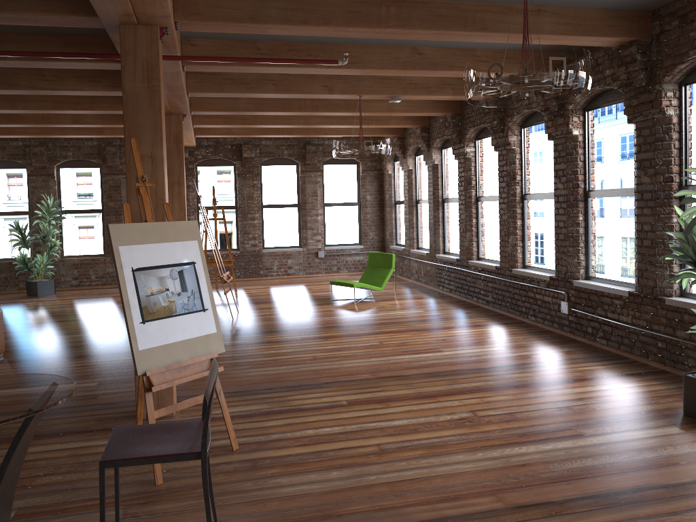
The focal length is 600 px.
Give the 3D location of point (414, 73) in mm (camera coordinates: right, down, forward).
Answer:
(754, -1813, 6849)

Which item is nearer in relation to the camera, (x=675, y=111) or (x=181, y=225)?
(x=181, y=225)

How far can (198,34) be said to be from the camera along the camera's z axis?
5.99m

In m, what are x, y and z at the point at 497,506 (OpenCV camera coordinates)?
(0.80, 1.47, 3.23)

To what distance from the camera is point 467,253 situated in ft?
33.0

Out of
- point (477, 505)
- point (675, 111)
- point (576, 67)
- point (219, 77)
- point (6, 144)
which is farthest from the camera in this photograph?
point (6, 144)

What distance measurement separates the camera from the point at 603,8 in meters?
5.55

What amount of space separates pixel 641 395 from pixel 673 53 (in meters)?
3.04

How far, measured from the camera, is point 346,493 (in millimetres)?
3423

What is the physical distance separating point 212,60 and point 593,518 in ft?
15.3

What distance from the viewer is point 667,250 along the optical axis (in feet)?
18.7

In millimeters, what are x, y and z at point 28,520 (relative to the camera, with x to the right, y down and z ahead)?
(-1714, 1539, 3227)

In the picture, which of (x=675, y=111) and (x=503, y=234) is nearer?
(x=675, y=111)

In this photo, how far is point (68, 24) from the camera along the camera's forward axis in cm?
472

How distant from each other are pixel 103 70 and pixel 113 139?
6325mm

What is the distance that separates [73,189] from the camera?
524 inches

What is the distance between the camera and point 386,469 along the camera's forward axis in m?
3.73

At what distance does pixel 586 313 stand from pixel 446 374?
2109 mm

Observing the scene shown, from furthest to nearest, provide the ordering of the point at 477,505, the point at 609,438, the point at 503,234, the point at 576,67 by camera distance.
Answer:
the point at 503,234 → the point at 609,438 → the point at 576,67 → the point at 477,505

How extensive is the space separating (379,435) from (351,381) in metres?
1.36

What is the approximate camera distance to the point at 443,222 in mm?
11387

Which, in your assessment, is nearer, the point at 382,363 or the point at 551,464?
the point at 551,464

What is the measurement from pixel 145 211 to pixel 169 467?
167cm
